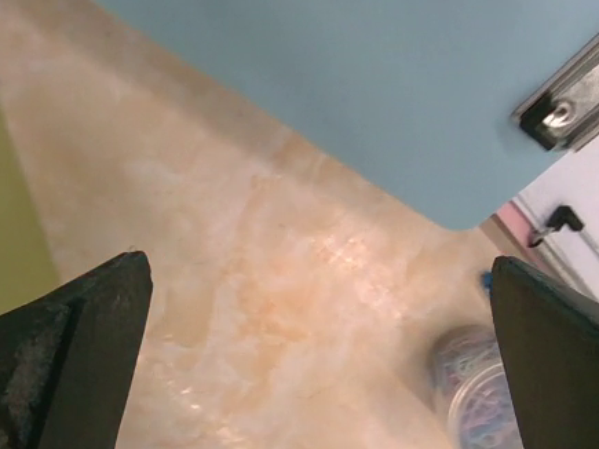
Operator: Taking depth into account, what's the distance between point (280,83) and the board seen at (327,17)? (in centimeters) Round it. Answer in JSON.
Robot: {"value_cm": 3}
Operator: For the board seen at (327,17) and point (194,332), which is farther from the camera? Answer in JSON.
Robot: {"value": "point (194,332)"}
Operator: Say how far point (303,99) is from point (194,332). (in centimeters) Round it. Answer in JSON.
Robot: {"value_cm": 15}
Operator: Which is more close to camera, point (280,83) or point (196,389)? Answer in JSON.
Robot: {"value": "point (280,83)"}
